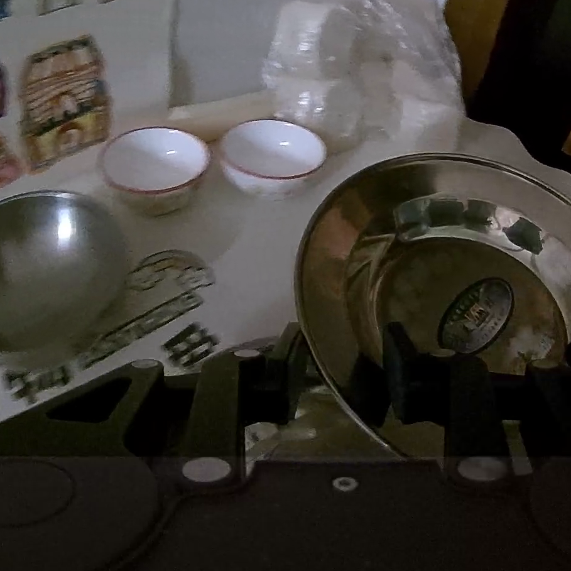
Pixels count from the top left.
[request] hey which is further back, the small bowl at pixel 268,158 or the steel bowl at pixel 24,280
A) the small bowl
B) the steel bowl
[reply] A)
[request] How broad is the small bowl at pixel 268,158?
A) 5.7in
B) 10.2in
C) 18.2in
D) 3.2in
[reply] D)
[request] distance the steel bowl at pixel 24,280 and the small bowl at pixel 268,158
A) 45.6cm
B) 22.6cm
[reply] B)
